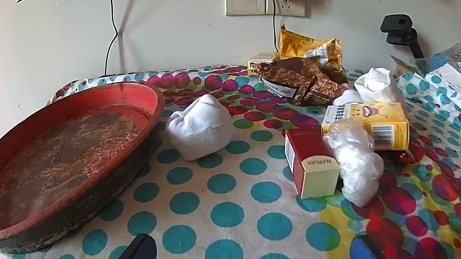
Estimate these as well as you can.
Depth estimate for the yellow box at pixel (385, 121), please. Answer in a sentence. -> The camera depth at the yellow box at pixel (385, 121) is 189 mm.
Confirm or deny: the white sock at pixel (202, 129) is wider than 30 mm. (yes/no) -> Yes.
